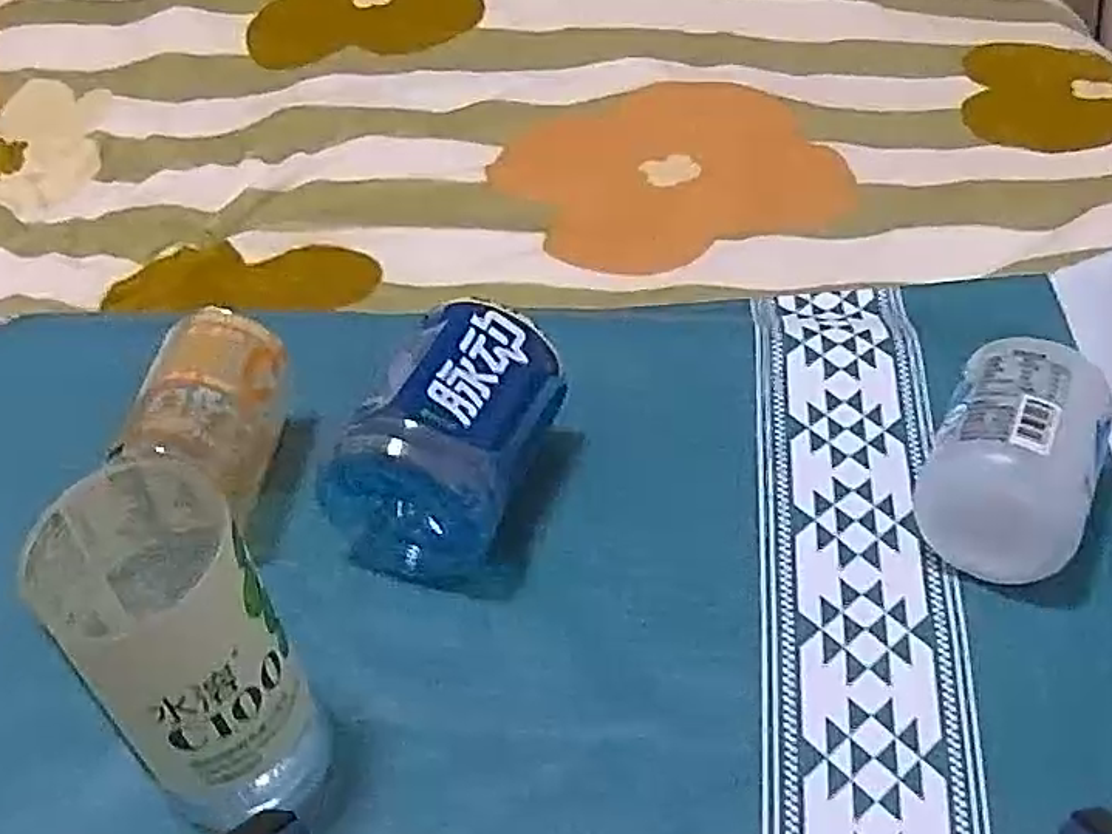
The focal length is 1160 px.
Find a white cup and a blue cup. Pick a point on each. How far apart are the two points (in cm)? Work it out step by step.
White cup: pixel (1016, 481), depth ≈ 36.7 cm
Blue cup: pixel (444, 443), depth ≈ 37.0 cm
Offset across the image ≈ 18.7 cm
Depth offset = 37.0 − 36.7 = 0.3 cm
Total distance = √(offset across the image² + depth offset²) = √(18.7² + 0.3²) = 18.7 cm
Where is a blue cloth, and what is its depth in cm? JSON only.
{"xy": [599, 714], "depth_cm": 37.2}
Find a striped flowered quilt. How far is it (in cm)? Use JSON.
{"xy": [506, 95], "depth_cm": 98.3}
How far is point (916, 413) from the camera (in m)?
0.461
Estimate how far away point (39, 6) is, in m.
1.141
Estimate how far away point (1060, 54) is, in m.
1.038
